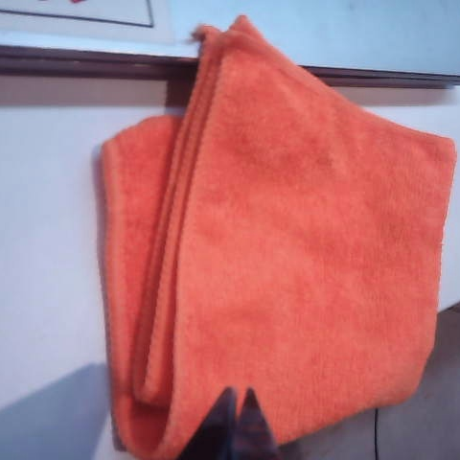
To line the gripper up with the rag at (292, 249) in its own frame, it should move 0.013 m to the right and 0.021 m down.
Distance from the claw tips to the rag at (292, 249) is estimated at 0.103 m.
